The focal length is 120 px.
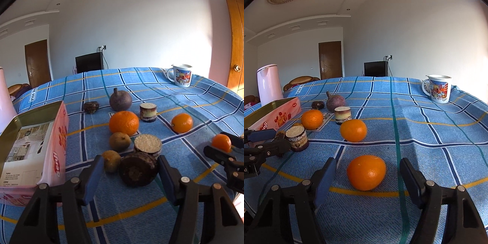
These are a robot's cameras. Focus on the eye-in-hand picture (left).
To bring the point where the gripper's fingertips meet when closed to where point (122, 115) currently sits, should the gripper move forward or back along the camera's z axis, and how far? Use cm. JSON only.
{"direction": "forward", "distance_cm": 4.7}

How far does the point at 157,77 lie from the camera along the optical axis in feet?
1.584

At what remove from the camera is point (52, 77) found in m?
3.535

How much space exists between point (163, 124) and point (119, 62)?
155.1 centimetres

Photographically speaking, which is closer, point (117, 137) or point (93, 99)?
point (117, 137)

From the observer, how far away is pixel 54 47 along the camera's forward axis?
2.626 metres

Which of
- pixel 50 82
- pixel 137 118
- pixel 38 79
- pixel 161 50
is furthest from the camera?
pixel 38 79

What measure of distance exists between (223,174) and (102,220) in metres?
0.160

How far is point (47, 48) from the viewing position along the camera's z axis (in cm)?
285.6

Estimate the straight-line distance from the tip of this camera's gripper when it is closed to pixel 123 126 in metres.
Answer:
0.052

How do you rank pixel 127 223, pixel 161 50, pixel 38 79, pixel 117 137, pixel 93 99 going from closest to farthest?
pixel 127 223 < pixel 117 137 < pixel 93 99 < pixel 161 50 < pixel 38 79

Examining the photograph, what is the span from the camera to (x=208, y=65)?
0.789 m

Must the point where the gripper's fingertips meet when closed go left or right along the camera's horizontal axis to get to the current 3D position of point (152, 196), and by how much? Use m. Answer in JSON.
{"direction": "right", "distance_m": 0.022}

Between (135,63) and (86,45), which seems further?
(86,45)

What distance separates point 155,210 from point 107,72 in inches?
19.30

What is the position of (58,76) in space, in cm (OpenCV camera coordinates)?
(-210.2, -150.4, 315.2)

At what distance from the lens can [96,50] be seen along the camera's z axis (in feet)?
5.434

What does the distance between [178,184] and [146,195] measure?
51 mm

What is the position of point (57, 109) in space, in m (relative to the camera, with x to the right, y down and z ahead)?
(-0.144, -0.030, 0.224)

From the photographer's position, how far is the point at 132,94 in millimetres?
352

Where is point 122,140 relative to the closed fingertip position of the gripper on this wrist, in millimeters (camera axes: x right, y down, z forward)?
(-8, -17, 20)

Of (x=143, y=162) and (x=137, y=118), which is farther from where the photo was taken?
(x=137, y=118)

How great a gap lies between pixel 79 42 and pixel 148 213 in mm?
2629

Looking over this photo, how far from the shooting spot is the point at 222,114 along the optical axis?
0.234 m

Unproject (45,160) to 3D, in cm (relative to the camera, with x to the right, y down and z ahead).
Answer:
(-7.4, 3.5, 8.8)

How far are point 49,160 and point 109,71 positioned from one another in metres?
0.449

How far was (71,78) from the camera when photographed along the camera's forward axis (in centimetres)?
42.4
